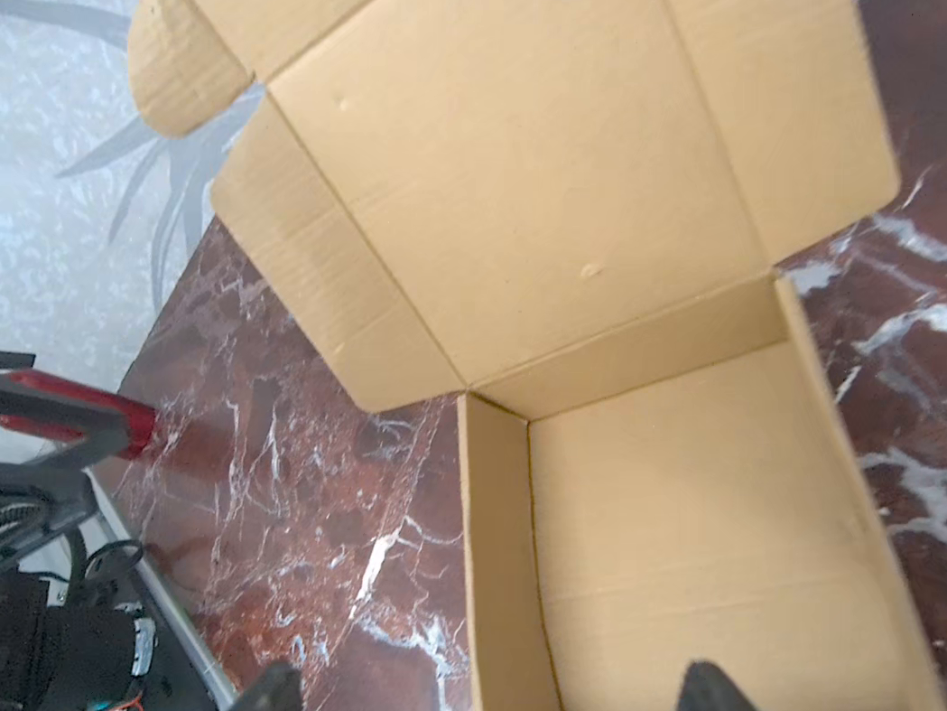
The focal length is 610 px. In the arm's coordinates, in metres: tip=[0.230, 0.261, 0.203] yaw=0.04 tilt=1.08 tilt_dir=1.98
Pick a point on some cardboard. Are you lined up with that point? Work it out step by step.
Cardboard: pixel (531, 2)
Spot straight below the gripper: (751, 688)
Offset right in the image: about 0.005 m (measured parallel to the ground, though from here the point appears left of the landing spot)
Offset up in the image: about 0.183 m
Image right, in the arm's axes = (cos(yaw), sin(yaw)) = (cos(0.04), sin(0.04)) = (0.999, 0.040)
Image up, in the arm's axes = (-sin(yaw), cos(yaw)) = (-0.040, 0.999)
Move = offset right * image right + offset up * image up = 0.005 * (0.999, 0.040) + 0.183 * (-0.040, 0.999) = (-0.002, 0.183) m
Goal = tip + move = (0.230, 0.261) + (-0.002, 0.183) = (0.228, 0.444) m
Length of the move = sqrt((-0.002)^2 + 0.183^2) = 0.183 m
Lined up (within 0.02 m)? 0.183 >= 0.02, so no
